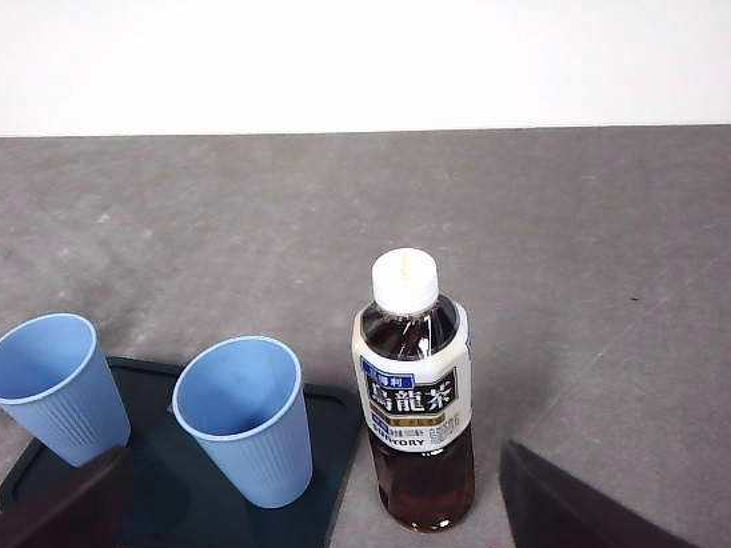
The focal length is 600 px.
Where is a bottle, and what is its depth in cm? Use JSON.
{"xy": [412, 334], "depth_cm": 28.6}
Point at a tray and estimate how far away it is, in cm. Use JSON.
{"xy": [190, 520], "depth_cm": 43.0}
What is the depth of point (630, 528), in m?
0.09
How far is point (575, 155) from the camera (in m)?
0.66
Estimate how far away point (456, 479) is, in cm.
36.7
